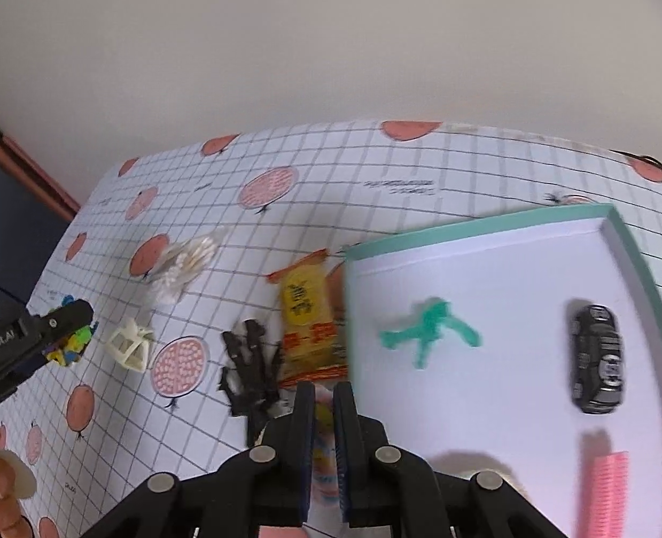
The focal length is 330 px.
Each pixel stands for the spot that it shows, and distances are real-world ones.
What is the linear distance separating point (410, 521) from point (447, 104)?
0.402 m

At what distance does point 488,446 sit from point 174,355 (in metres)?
0.273

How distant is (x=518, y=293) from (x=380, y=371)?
114 millimetres

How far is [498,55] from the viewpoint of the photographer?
0.272m

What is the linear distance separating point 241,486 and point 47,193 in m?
1.714

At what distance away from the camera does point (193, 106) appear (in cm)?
48.7

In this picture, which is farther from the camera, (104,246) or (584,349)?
(104,246)

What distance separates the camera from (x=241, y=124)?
0.485 metres

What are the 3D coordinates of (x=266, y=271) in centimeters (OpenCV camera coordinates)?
(-5.8, 0.2, 29.4)

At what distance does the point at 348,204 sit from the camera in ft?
1.009

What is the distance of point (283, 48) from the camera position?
0.357 meters

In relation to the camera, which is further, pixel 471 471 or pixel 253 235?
pixel 253 235

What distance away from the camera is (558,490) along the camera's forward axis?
130 millimetres

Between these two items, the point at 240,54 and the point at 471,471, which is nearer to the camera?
the point at 471,471

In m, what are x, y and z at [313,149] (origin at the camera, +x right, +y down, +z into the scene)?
(-0.019, -0.143, 0.375)

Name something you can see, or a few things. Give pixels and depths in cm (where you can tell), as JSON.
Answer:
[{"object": "teal-rimmed white tray", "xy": [635, 258]}, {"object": "thin colourful packet", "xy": [325, 440]}, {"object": "black hand-shaped toy", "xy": [252, 365], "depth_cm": 22.5}, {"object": "pink comb", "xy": [602, 505]}, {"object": "yellow snack pack", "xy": [309, 322], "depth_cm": 22.3}, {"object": "black toy car", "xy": [600, 360]}]

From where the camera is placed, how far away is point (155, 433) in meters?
0.238

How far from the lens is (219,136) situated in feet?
1.719
